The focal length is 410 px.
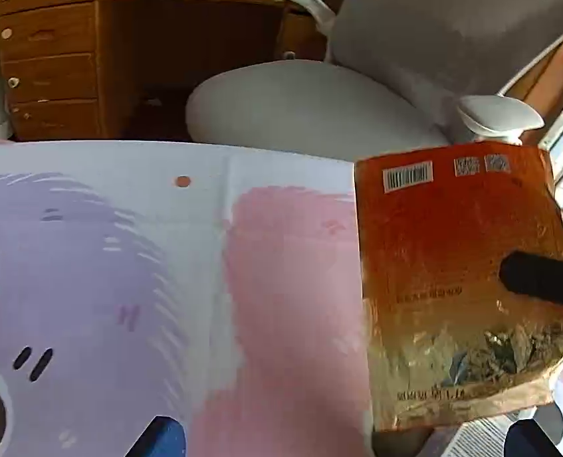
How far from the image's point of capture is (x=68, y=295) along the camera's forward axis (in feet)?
0.744

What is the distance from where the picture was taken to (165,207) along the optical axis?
0.924 feet

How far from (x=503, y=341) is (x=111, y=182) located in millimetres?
276

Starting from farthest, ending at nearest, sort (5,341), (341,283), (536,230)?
(341,283)
(5,341)
(536,230)

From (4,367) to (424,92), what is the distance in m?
0.837

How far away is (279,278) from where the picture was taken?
0.853 feet

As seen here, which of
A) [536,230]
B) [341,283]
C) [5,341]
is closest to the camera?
[536,230]

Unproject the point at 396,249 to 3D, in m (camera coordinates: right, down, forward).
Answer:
(0.055, 0.009, 0.192)

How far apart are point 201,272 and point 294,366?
0.082 meters

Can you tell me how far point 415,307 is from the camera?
178 mm

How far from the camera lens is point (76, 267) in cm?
24.0

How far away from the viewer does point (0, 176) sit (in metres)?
0.280

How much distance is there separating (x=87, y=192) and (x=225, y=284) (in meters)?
0.131

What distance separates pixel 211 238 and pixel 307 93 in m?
0.576

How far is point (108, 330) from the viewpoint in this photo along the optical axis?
217 mm

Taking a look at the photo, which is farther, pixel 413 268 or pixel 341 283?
pixel 341 283

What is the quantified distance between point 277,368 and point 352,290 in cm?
7.6

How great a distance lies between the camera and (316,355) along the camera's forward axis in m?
0.228

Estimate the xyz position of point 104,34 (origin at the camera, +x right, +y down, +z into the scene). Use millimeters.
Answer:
(-530, -588, 1033)

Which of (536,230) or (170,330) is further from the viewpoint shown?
(170,330)

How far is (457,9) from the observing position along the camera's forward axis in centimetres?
67.9

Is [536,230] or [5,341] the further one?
[5,341]

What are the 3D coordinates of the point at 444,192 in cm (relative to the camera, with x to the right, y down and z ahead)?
(7.8, -1.9, 18.7)
